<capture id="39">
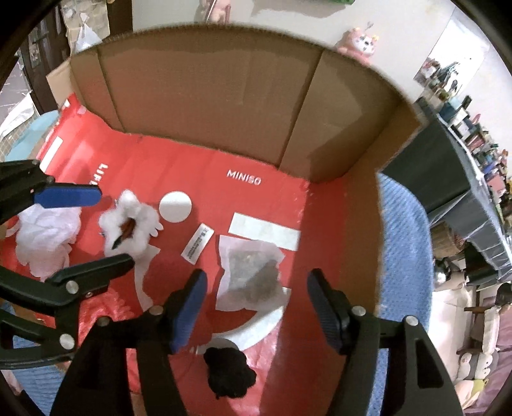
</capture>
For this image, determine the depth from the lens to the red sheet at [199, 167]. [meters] 0.193 m.
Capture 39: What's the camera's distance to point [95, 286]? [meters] 0.077 m.
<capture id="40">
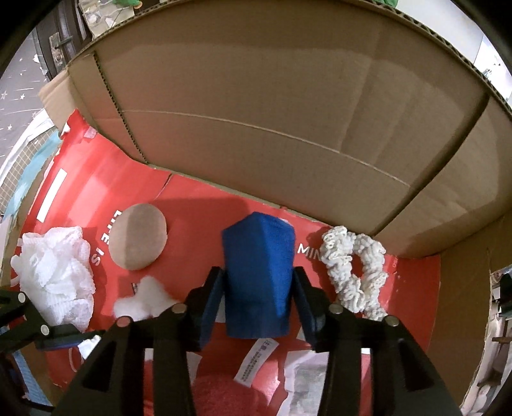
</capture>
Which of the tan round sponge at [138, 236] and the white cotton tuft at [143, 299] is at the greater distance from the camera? The tan round sponge.
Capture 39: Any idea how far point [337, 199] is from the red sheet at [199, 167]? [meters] 0.145 m.
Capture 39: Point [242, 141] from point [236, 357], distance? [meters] 0.188 m.
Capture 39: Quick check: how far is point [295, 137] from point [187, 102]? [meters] 0.106 m.
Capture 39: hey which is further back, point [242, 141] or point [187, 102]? Point [242, 141].
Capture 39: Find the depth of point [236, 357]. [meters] 0.111 m.
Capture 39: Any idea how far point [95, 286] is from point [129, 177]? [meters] 0.138 m.
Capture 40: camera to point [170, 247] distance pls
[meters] 0.134 m.
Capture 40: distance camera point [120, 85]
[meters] 0.084 m.
